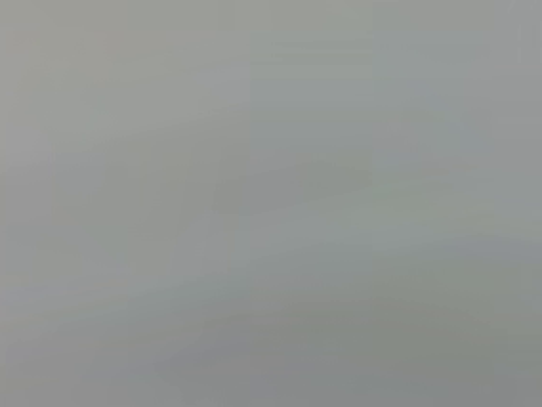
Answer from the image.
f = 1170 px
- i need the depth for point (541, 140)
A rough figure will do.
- From the lens, point (541, 140) is about 18 inches away.
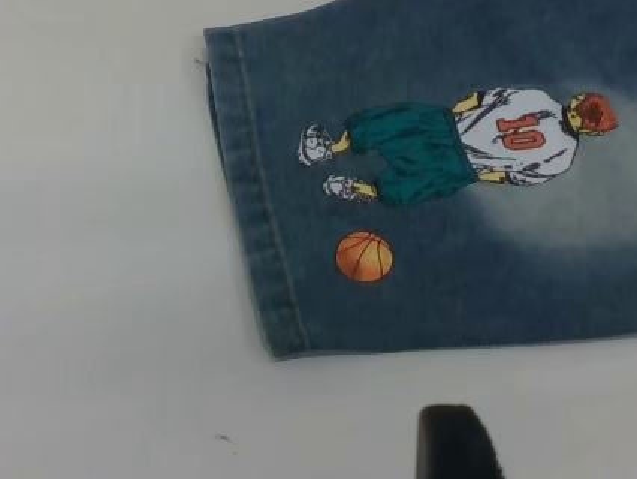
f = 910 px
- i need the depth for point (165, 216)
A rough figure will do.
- From the lens, point (165, 216) is about 18 inches away.
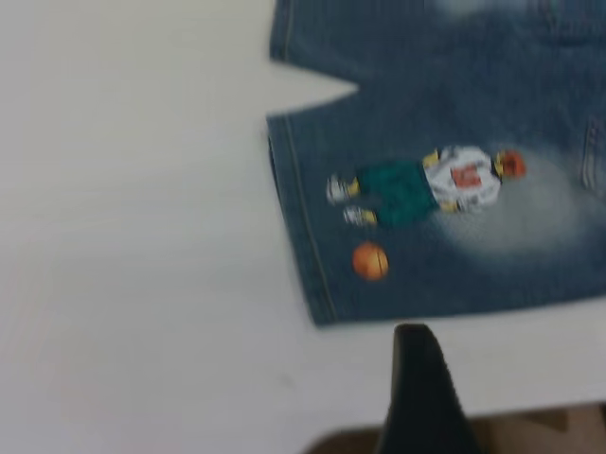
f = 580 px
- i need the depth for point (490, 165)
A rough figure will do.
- From the lens, point (490, 165) is about 19 inches away.
